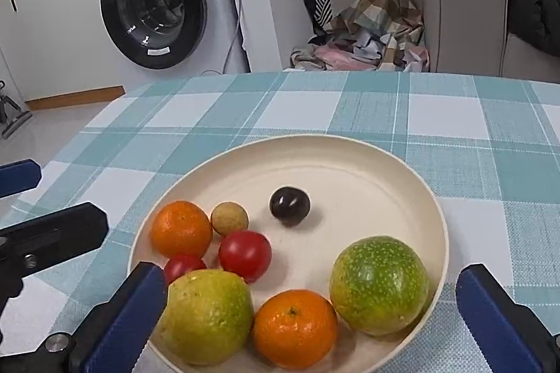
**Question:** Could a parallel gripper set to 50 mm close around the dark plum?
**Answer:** yes

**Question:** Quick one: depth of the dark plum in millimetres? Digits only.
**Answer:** 223

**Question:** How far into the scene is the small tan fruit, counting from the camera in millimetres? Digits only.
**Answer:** 220

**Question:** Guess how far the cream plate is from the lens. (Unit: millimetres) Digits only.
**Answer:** 261

